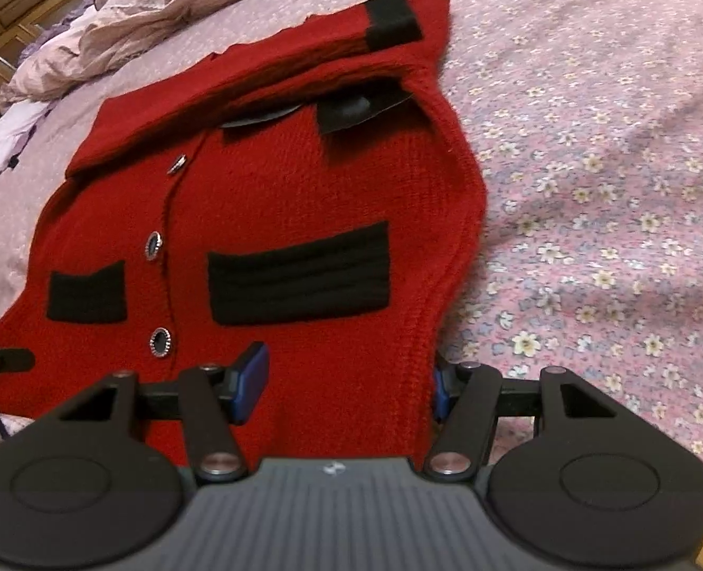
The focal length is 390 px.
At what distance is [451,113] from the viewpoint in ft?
0.640

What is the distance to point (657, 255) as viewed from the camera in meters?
0.145

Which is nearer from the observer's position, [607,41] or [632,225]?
[632,225]

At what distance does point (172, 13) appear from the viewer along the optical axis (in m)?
0.607

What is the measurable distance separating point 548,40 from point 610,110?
9.7cm

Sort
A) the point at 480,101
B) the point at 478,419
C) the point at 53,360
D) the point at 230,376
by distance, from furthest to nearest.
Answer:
the point at 53,360 → the point at 480,101 → the point at 230,376 → the point at 478,419

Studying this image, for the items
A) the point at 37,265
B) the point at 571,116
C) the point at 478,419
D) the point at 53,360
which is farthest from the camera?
the point at 37,265

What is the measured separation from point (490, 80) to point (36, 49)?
1675 mm

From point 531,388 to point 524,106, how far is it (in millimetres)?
190

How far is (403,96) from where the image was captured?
0.211m

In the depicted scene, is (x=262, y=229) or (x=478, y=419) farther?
(x=262, y=229)

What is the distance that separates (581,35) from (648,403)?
10.59 inches

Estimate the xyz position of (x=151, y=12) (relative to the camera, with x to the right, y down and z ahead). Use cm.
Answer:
(-40.9, -55.6, 58.6)

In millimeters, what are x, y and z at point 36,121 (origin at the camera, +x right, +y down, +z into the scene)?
(-849, -426, 734)

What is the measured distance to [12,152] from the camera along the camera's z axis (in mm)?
668

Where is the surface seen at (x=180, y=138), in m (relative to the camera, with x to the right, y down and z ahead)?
(-0.148, -0.126, 0.302)

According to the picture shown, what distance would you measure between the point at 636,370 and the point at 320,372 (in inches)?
5.67

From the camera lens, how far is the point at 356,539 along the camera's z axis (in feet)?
0.144

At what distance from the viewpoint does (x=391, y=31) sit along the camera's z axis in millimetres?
241

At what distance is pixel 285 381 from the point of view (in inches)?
7.50

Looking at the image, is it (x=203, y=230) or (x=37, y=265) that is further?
(x=37, y=265)

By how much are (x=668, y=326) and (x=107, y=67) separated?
3.306 ft

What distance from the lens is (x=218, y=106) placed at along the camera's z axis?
28.4 centimetres
